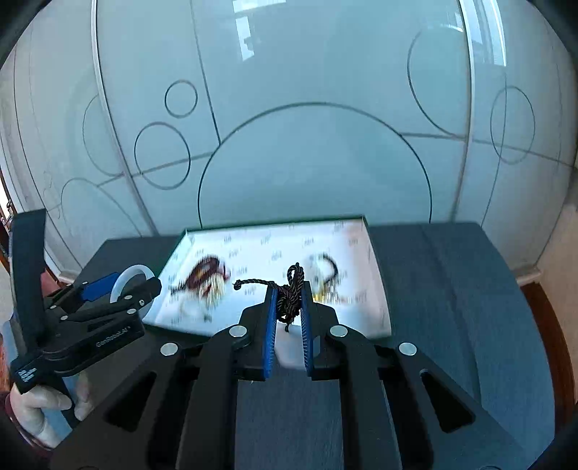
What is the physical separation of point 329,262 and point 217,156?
0.884ft

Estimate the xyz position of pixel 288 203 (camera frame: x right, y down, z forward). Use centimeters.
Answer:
(0.0, -5.8, 42.2)

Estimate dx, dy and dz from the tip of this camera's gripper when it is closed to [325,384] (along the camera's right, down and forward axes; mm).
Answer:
(37, 117, 58)

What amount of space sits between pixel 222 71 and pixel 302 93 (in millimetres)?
137

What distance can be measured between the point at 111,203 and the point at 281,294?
0.611 meters

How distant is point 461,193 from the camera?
1.165 feet

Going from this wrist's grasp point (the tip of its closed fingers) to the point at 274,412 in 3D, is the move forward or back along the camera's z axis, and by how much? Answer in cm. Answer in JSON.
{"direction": "forward", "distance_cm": 4.0}

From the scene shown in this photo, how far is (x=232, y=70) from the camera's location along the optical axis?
27.7cm

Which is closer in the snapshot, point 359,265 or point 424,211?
point 359,265

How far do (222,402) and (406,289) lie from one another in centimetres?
28.2

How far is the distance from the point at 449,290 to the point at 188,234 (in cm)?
45.5

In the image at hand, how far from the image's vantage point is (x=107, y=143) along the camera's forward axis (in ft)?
1.178

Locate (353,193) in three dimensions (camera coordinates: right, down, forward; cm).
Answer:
(11.9, -7.4, 39.4)

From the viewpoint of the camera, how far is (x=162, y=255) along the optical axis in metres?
0.400

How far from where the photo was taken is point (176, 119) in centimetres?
33.1

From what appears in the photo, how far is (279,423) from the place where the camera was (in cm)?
15.8

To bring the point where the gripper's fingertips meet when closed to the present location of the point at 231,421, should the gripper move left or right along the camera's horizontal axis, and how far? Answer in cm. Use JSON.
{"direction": "left", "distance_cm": 1.7}

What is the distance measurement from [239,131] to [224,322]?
0.986 feet

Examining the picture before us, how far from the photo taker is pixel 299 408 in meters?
0.170

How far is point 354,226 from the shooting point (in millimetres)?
357

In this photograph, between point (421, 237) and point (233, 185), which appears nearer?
point (421, 237)

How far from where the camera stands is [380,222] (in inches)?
16.73

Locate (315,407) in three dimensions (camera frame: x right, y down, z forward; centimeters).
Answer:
(2.7, 17.1, 16.8)

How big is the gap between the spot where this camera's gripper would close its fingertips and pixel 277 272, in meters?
0.196
